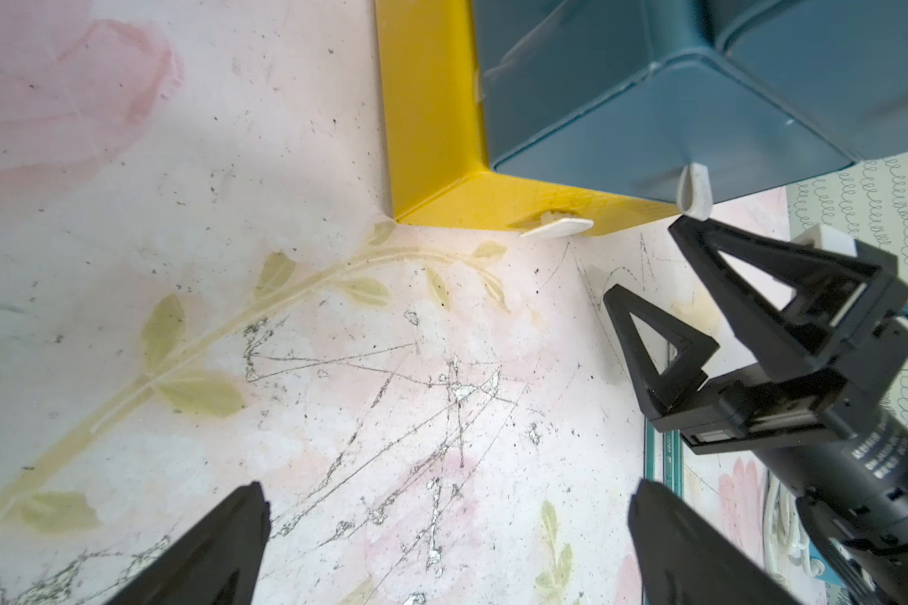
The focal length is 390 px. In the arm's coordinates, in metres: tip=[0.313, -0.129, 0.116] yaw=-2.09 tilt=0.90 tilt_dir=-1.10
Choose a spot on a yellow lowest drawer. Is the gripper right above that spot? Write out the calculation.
Yellow lowest drawer: pixel (447, 190)
Going straight down, the gripper lands at: (322, 455)
Offset right in the picture ≈ 0.025 m
Offset up in the picture ≈ 0.103 m
Picture right, in the arm's axes = (cos(yaw), sin(yaw)) = (cos(-2.09), sin(-2.09)) = (-0.496, -0.868)
Picture up, in the arm's axes = (-sin(yaw), cos(yaw)) = (0.868, -0.496)
Move = offset right × picture right + offset up × picture up = 0.025 × (-0.496, -0.868) + 0.103 × (0.868, -0.496) = (0.077, -0.073) m
New position = tip + move = (0.313, -0.129) + (0.077, -0.073) = (0.390, -0.202) m
Length of the move = √(0.077² + (-0.073)²) = 0.106 m
Lined up (within 0.02 m)? 0.106 ≥ 0.02, so no
